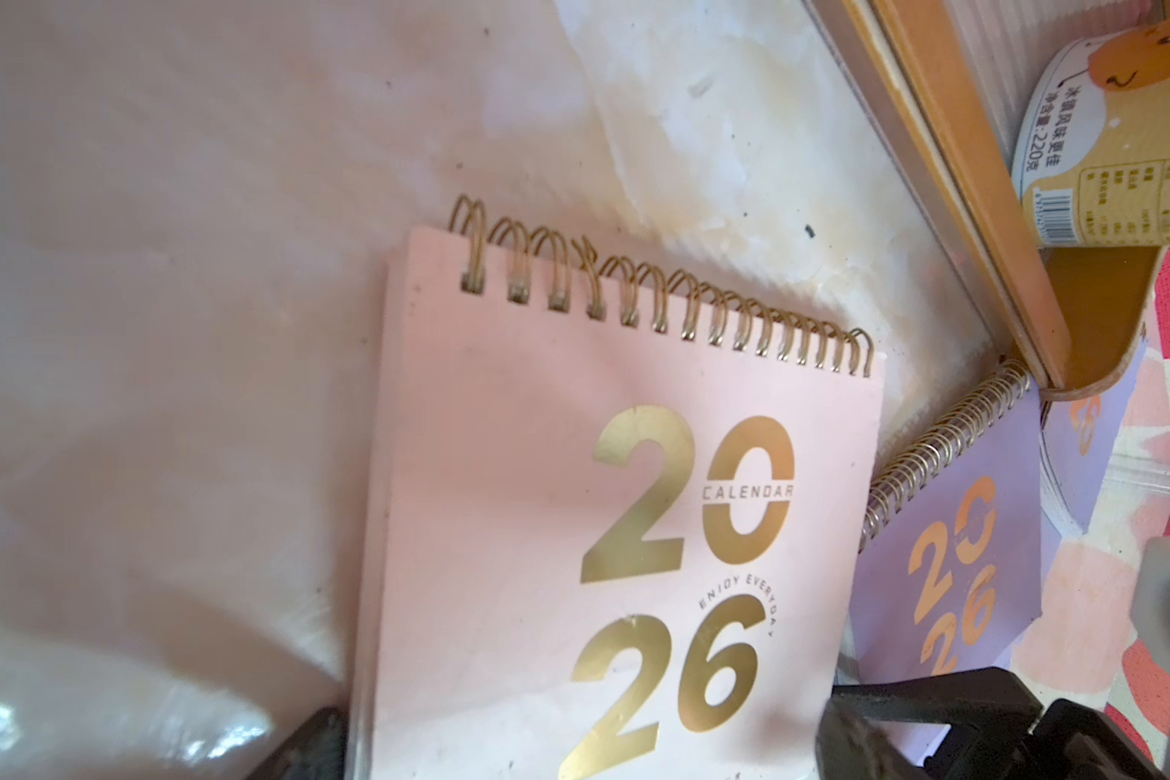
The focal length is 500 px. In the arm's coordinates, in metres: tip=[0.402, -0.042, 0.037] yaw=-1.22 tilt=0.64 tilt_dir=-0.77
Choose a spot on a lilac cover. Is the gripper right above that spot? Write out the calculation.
Lilac cover: pixel (1076, 439)
Going straight down, the gripper lands at: (553, 701)
Error right in the image: about 0.348 m
Error up in the image: about 0.010 m
Image right, in the arm's axes = (cos(yaw), sin(yaw)) = (cos(-1.22), sin(-1.22)) = (0.344, -0.939)
Image up, in the arm's axes = (-sin(yaw), cos(yaw)) = (0.939, 0.344)
Move = error right * image right + error up * image up = 0.348 * (0.344, -0.939) + 0.010 * (0.939, 0.344) = (0.129, -0.323) m
Goal = tip + move = (0.402, -0.042) + (0.129, -0.323) = (0.531, -0.365) m
Distance to move = sqrt(0.129^2 + (-0.323)^2) = 0.348 m
Lined up (within 0.02 m)? 0.348 >= 0.02, so no
